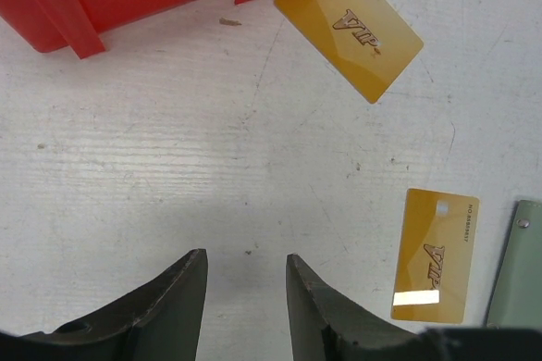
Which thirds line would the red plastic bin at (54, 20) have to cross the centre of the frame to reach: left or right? right
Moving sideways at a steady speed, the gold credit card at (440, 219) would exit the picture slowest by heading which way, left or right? left
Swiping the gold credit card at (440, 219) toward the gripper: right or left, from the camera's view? left
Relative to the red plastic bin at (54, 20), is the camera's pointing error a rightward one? yes
